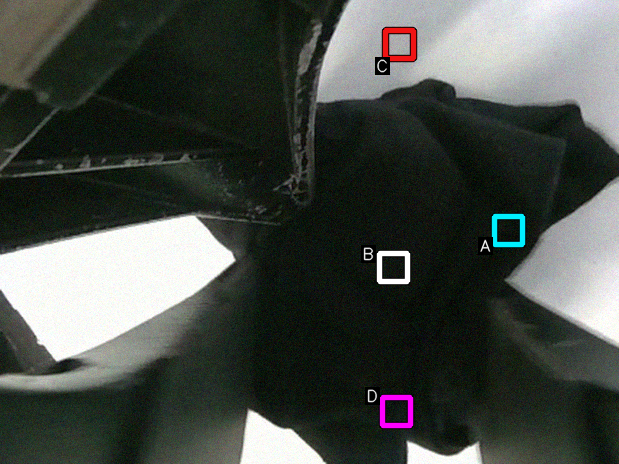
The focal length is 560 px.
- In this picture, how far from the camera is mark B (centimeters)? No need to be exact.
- roughly 13 centimeters
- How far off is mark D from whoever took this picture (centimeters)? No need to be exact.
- roughly 14 centimeters
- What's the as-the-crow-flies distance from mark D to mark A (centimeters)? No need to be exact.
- roughly 5 centimeters
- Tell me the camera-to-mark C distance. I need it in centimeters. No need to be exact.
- roughly 15 centimeters
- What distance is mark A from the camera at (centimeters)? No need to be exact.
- roughly 13 centimeters
